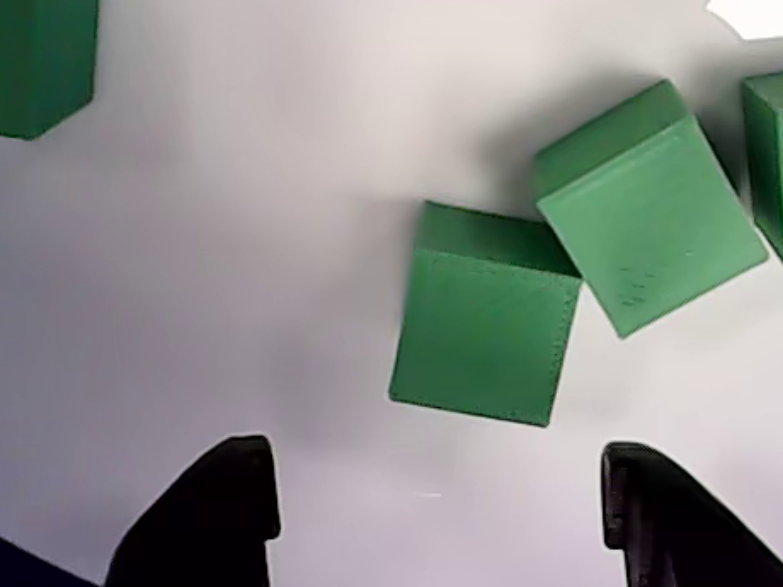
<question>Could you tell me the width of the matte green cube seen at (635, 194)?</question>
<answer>2.1 cm</answer>
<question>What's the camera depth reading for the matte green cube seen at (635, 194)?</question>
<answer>10.9 cm</answer>
